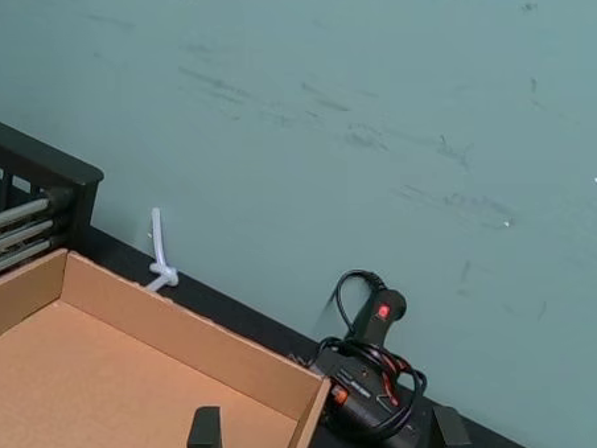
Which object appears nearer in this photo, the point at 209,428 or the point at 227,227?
the point at 209,428

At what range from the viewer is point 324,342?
36.7 cm

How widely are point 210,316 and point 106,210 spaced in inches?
5.50

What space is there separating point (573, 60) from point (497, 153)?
7.1 cm

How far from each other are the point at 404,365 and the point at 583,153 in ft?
0.606

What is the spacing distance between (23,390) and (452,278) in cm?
29.3

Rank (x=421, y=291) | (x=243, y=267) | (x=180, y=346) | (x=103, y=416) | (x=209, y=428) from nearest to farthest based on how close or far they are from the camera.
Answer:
(x=209, y=428) < (x=103, y=416) < (x=180, y=346) < (x=421, y=291) < (x=243, y=267)

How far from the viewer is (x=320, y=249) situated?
411 millimetres

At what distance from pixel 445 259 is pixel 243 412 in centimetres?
18.2

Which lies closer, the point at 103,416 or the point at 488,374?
the point at 103,416

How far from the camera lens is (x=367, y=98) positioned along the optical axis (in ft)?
1.215

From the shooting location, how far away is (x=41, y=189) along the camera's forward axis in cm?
35.0

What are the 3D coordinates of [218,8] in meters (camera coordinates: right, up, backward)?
(-0.057, 0.153, -0.385)

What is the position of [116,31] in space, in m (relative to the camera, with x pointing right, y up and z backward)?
(-0.139, 0.148, -0.413)

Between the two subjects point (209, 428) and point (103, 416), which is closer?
point (209, 428)

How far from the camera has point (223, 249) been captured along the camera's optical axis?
43.6 cm

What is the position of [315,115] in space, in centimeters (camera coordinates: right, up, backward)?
(1.2, 7.8, -38.4)

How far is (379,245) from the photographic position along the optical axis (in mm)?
396

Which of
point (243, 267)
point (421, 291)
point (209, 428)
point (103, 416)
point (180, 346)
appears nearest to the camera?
point (209, 428)

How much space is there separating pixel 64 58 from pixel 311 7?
0.210 meters

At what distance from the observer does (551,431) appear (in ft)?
1.297

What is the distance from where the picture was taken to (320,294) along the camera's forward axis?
42.1cm

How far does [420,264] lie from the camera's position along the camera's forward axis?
391 mm
